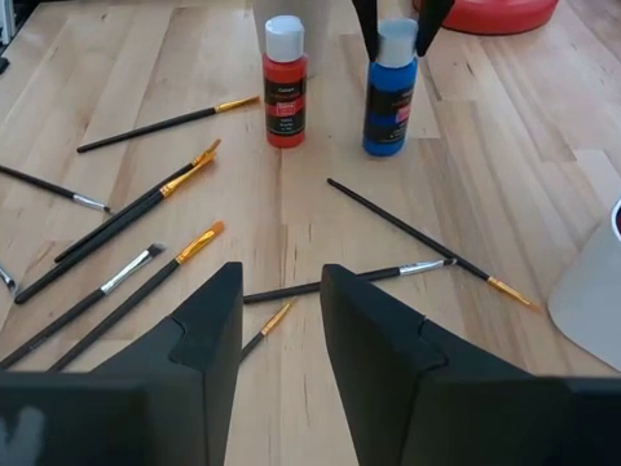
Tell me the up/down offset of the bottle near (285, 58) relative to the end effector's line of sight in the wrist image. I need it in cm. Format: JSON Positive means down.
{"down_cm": -7}
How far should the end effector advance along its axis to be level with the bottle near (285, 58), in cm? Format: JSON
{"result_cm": 23}
